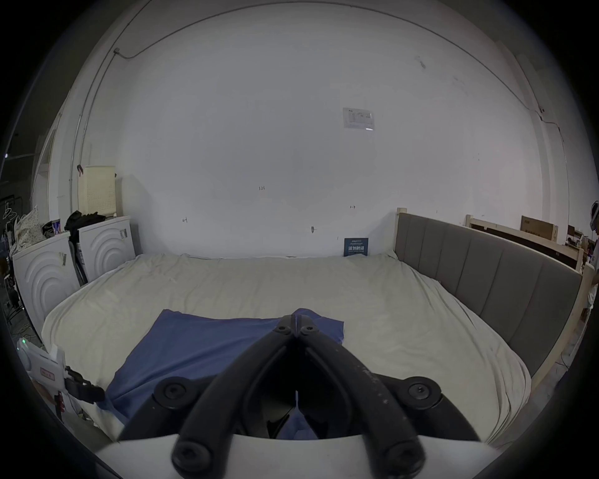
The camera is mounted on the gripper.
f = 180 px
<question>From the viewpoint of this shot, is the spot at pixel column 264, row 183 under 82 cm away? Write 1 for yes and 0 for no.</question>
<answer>0</answer>
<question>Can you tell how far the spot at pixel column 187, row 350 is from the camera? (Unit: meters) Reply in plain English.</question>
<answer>The spot at pixel column 187, row 350 has a depth from the camera of 0.365 m.</answer>
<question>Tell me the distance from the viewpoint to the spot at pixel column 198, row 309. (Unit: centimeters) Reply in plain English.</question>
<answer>The distance from the camera to the spot at pixel column 198, row 309 is 55.8 cm.</answer>
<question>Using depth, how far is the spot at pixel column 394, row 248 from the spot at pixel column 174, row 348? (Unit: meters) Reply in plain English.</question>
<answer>A string stretched from the spot at pixel column 394, row 248 to the spot at pixel column 174, row 348 would measure 1.293 m.</answer>
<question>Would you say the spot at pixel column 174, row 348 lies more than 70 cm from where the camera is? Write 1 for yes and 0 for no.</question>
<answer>0</answer>
